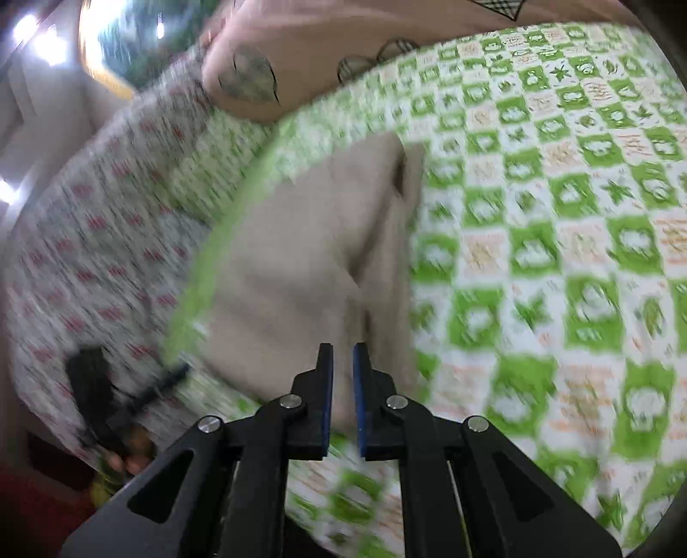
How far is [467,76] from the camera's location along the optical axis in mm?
251

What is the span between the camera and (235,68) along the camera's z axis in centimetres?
48.7

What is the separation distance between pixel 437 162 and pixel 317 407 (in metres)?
0.255

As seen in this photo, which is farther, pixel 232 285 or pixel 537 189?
pixel 232 285

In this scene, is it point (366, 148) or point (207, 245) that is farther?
point (207, 245)

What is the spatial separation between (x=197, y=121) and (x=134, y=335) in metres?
0.640

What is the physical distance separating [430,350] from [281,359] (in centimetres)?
11.4

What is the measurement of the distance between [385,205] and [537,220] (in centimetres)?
12.2

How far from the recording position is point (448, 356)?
0.155m

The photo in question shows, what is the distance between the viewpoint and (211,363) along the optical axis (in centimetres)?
24.2

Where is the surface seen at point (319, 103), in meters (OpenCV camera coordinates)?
(-0.053, -0.428, 0.523)

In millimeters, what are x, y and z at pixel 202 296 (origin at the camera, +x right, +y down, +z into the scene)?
(-270, 28, 465)

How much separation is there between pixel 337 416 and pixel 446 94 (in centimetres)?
38.3

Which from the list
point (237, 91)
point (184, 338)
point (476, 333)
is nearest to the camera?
point (476, 333)

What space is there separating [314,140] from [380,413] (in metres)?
0.501

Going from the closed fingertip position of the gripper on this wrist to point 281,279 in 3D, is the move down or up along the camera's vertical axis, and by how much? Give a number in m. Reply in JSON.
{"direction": "up", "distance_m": 0.039}

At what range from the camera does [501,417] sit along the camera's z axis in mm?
108

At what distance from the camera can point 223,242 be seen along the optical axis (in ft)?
1.811

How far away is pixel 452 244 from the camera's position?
194 mm

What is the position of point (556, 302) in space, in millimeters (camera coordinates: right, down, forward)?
(122, 11, 113)

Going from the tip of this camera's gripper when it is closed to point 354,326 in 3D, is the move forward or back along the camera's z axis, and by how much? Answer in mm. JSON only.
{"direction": "forward", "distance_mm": 39}

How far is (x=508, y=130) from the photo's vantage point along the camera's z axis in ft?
0.659

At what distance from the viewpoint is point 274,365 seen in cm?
20.3

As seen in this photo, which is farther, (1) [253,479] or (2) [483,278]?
(2) [483,278]

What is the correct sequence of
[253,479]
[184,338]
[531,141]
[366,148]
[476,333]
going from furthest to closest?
[184,338]
[366,148]
[531,141]
[476,333]
[253,479]

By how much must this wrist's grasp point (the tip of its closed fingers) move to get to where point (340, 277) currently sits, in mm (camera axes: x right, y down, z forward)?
(-2, -40, 56)

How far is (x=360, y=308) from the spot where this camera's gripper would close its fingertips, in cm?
4.8
